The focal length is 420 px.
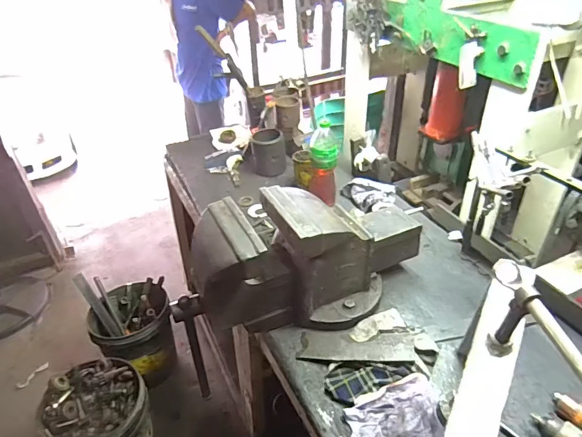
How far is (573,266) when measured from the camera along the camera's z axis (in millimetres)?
1202

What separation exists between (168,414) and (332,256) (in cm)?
116.2

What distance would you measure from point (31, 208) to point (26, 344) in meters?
0.662

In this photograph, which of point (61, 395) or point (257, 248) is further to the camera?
point (61, 395)

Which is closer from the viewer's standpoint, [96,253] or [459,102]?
[459,102]

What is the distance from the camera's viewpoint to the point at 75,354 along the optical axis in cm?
201.7

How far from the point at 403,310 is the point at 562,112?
644 mm

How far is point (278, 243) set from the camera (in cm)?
93.8

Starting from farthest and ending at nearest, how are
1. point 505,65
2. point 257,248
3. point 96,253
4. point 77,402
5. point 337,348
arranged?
point 96,253 > point 77,402 > point 505,65 > point 337,348 > point 257,248

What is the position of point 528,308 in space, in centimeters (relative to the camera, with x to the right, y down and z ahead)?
(26.0, 9.9, 46.5)

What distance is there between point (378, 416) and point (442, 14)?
3.262ft

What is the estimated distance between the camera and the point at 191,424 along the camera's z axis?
63.49 inches

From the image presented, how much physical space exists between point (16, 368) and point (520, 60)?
213.1 cm

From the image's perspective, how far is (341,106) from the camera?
180.4 centimetres

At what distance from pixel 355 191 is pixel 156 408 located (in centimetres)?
113.8

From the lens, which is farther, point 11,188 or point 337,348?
point 11,188

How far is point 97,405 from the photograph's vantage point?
1.304 meters

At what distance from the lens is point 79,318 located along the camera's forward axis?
6.909 ft

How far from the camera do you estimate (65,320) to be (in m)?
2.074

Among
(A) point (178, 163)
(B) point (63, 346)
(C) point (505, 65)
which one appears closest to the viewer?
(C) point (505, 65)

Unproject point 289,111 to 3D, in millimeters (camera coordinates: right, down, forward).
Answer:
(-5, -361, 1428)

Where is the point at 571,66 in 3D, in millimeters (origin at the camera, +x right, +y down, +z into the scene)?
(743, -403, 1126)

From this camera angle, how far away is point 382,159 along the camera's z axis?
1.272 m
